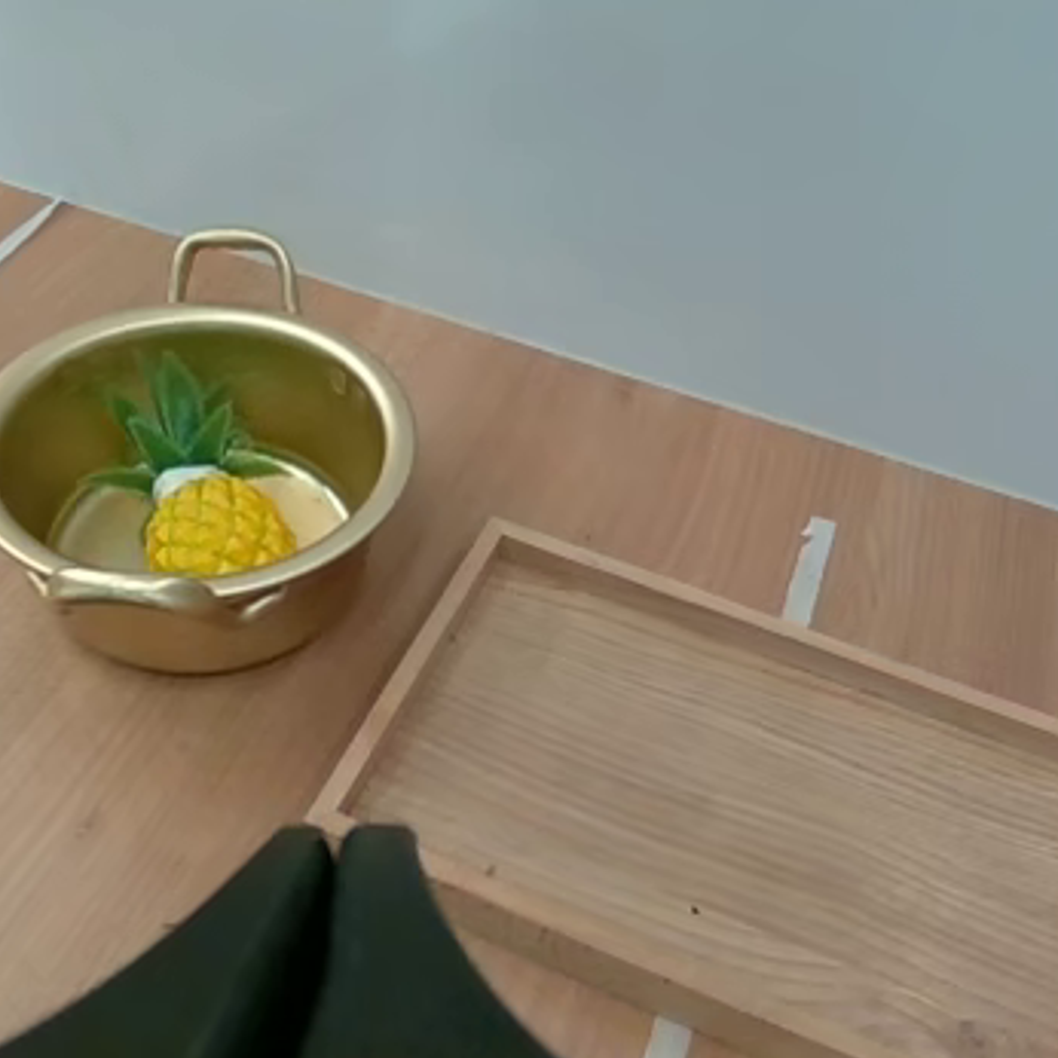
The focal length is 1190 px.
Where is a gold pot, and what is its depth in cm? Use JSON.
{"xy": [139, 625], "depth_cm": 41.3}
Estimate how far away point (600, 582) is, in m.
0.48
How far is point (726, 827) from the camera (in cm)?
41.2
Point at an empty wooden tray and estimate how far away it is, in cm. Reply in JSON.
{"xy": [759, 827], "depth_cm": 41.3}
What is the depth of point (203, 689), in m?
0.45
